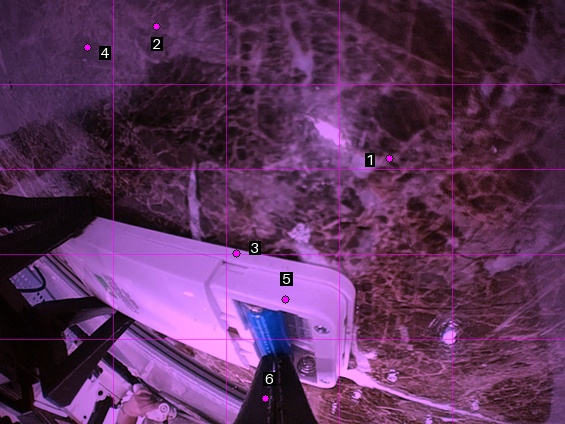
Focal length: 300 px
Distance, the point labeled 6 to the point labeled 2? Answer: 9.0 cm
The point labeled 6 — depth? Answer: 6.6 cm
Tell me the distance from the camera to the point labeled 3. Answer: 8.1 cm
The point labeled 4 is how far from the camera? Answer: 6.3 cm
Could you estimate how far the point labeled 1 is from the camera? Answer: 5.0 cm
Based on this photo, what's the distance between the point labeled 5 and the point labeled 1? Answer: 3.9 cm
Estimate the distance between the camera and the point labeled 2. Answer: 5.2 cm
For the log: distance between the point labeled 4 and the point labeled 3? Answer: 7.2 cm
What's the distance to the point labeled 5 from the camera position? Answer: 6.9 cm
